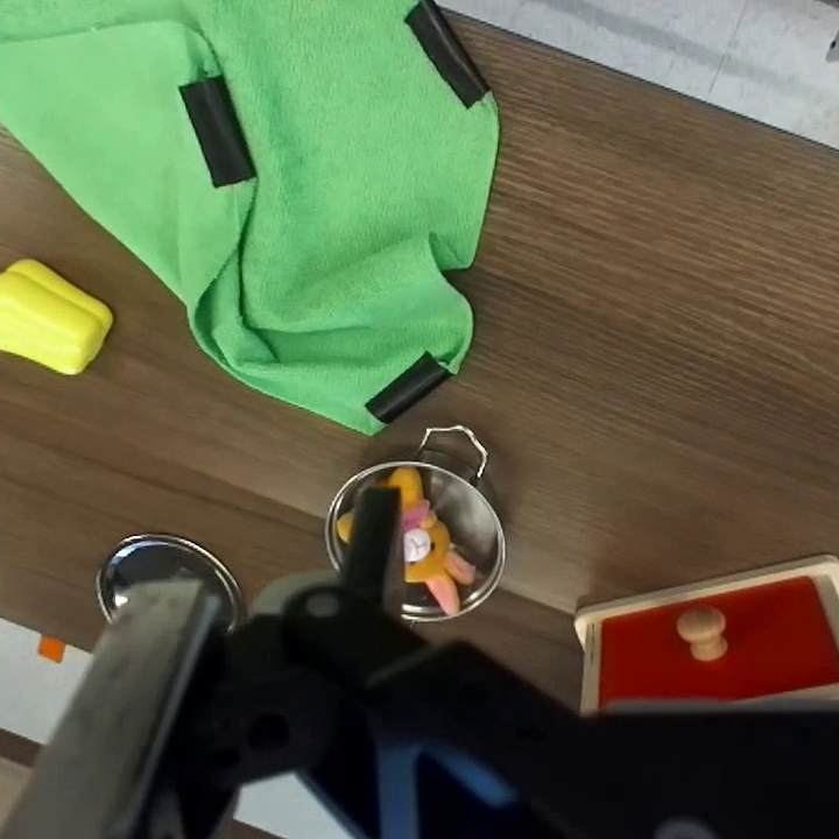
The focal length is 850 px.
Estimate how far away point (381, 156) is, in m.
0.42
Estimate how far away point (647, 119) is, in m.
0.40
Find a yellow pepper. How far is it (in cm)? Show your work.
Position in the image: (42, 318)
Opposite edges: (18, 355), (50, 268)
Size in the image = √((50 - 18)² + (355 - 268)²) = 93 px
Actual size ≈ 5.1 cm
Depth = focal length × actual size / size in the image = 850 × 5.1 / 93 = 46.6 cm
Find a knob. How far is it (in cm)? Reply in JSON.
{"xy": [702, 629], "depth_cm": 40.8}
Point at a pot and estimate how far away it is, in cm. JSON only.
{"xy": [483, 516], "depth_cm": 49.2}
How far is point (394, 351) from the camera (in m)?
0.46
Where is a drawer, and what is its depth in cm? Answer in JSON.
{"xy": [758, 654], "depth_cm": 40.8}
